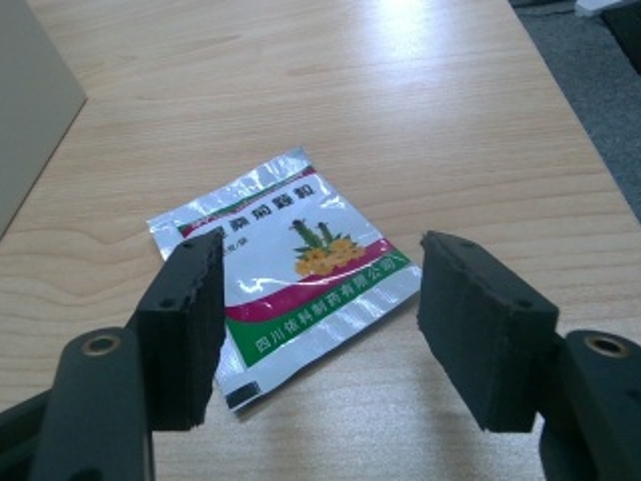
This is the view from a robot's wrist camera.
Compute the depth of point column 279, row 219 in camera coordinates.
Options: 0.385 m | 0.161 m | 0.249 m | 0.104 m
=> 0.161 m
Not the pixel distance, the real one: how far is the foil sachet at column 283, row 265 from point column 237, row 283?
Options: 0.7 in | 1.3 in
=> 0.7 in
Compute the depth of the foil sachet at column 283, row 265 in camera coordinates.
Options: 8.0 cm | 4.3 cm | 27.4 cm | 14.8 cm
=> 14.8 cm
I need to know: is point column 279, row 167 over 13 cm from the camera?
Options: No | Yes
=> Yes
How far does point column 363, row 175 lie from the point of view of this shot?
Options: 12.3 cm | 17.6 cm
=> 17.6 cm
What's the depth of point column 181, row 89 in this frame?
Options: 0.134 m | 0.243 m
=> 0.243 m
